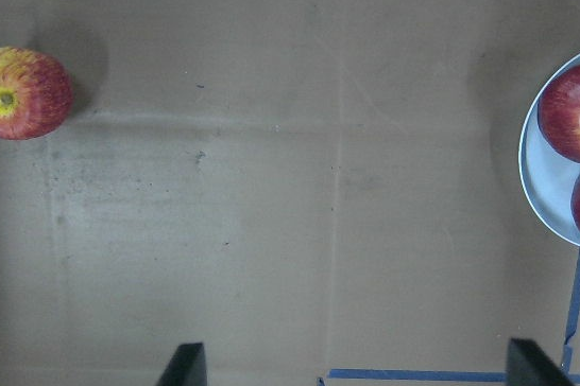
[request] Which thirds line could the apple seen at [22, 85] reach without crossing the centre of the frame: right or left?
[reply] left
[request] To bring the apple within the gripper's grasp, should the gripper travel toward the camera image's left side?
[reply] yes
